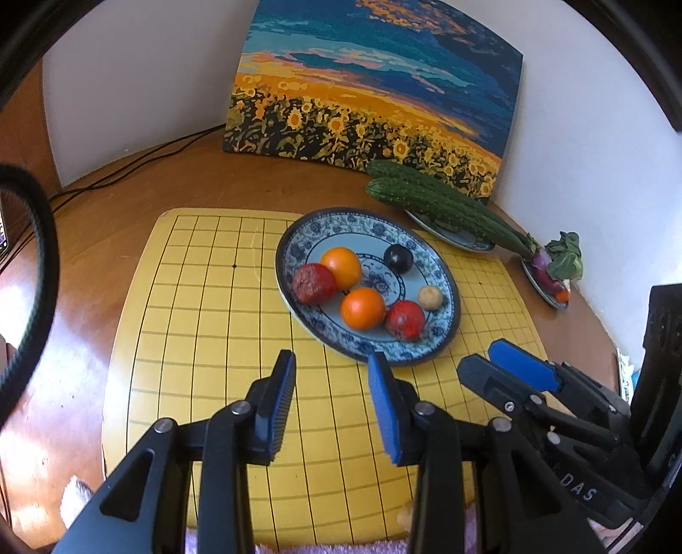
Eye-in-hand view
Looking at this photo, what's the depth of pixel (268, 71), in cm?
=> 27.2 cm
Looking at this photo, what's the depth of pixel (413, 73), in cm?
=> 28.9 cm
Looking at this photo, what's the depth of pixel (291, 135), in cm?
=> 33.6 cm
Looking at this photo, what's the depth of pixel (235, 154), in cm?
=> 33.8 cm
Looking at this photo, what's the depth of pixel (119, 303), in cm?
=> 16.4 cm
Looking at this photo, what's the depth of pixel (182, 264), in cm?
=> 19.9 cm
